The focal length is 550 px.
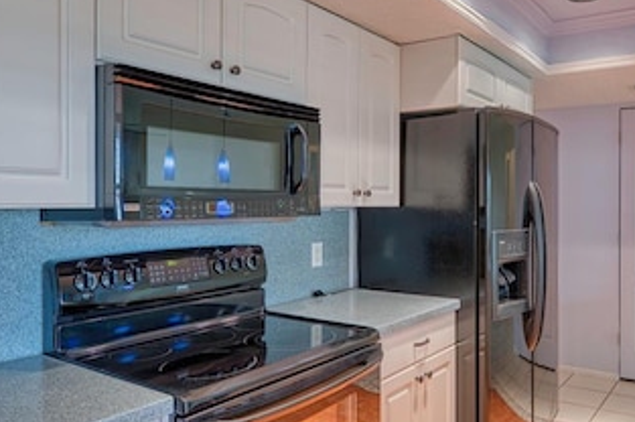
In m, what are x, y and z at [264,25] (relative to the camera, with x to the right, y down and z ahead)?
(-0.17, -0.67, 2.05)

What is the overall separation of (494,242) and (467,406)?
2.54 ft

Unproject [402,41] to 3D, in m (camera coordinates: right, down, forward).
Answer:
(0.43, -0.82, 2.63)

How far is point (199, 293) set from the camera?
2.07 metres

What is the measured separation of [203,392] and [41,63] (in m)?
0.91

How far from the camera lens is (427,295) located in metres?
2.56

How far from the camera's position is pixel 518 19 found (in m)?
2.75

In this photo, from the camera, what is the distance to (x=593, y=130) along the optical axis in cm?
393

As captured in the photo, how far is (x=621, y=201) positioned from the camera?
381 centimetres

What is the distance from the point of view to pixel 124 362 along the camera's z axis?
169 centimetres

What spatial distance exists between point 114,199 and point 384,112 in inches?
54.5

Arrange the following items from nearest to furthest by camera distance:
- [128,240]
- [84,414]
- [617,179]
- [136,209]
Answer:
1. [84,414]
2. [136,209]
3. [128,240]
4. [617,179]

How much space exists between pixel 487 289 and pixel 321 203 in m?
0.85

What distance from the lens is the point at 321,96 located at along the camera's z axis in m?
2.28

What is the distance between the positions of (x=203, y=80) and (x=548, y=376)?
2.37 meters

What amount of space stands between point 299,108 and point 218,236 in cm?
58

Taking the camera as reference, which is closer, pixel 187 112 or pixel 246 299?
pixel 187 112

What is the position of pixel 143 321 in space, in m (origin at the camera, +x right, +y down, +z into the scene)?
(-0.53, 0.35, 1.90)

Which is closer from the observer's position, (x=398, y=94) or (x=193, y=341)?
(x=193, y=341)

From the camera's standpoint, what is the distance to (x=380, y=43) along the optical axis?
2.57 meters

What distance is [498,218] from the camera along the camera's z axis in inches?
95.9

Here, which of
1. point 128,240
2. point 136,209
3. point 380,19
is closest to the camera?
point 136,209

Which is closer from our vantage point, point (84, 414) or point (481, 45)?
point (84, 414)
